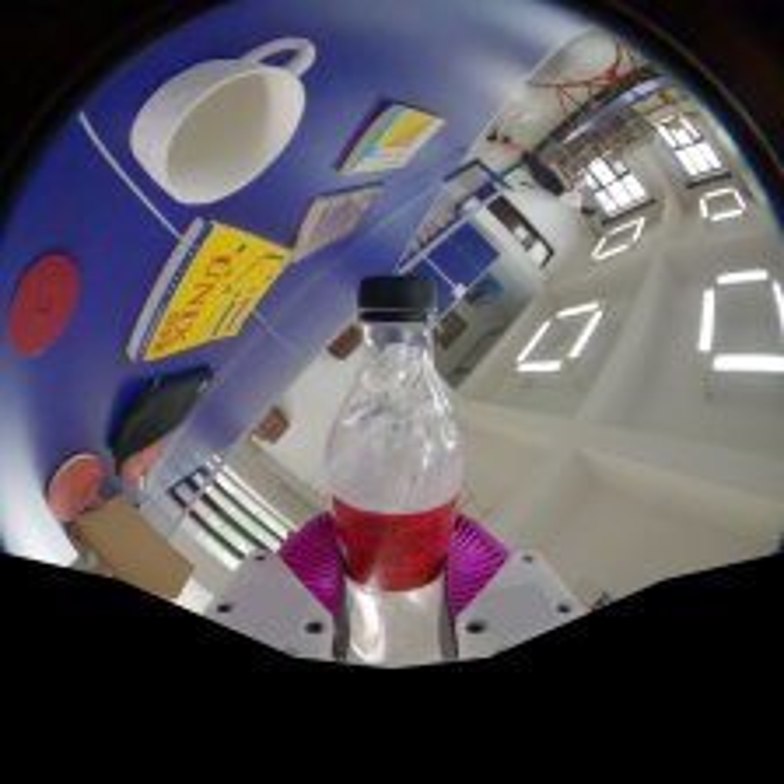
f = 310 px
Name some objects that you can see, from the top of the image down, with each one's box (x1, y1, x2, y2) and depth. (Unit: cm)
1. yellow book: [340, 105, 444, 175], 34.5 cm
2. yellow book: [126, 217, 290, 360], 31.0 cm
3. table tennis paddle: [108, 368, 214, 483], 38.8 cm

